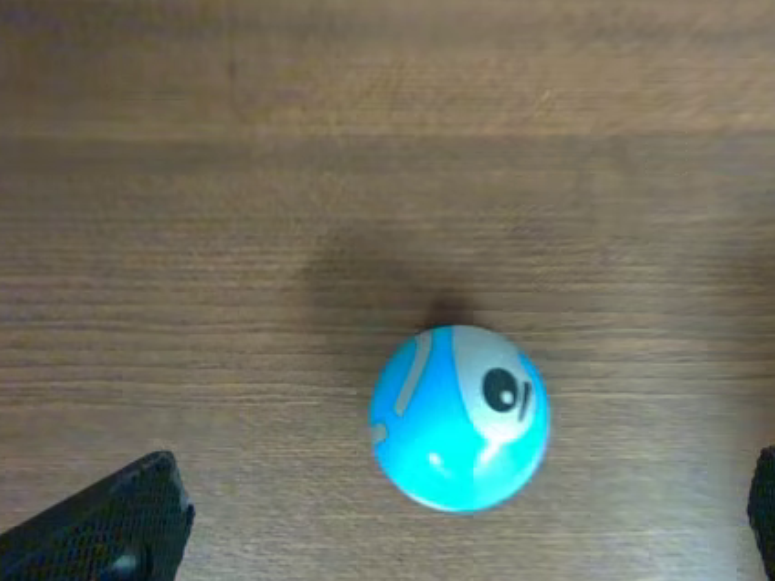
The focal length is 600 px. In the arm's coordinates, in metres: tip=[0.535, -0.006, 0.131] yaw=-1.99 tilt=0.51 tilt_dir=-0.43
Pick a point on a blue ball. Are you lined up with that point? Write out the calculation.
Blue ball: pixel (459, 415)
Going straight down, the gripper lands at: (471, 397)
Gap right in the picture ≈ -0.004 m
Gap up in the picture ≈ -0.005 m
Picture right, in the arm's axes = (cos(yaw), sin(yaw)) = (cos(-1.99), sin(-1.99)) = (-0.407, -0.913)
Picture up, in the arm's axes = (-sin(yaw), cos(yaw)) = (0.913, -0.407)
Move = gap right × picture right + gap up × picture up = -0.004 × (-0.407, -0.913) + (-0.005) × (0.913, -0.407) = (-0.003, 0.006) m
Goal = tip + move = (0.535, -0.006) + (-0.003, 0.006) = (0.532, 0.000) m
Distance to move = √((-0.003)² + 0.006²) = 0.007 m
Lined up (within 0.02 m)? 0.007 < 0.02, so yes
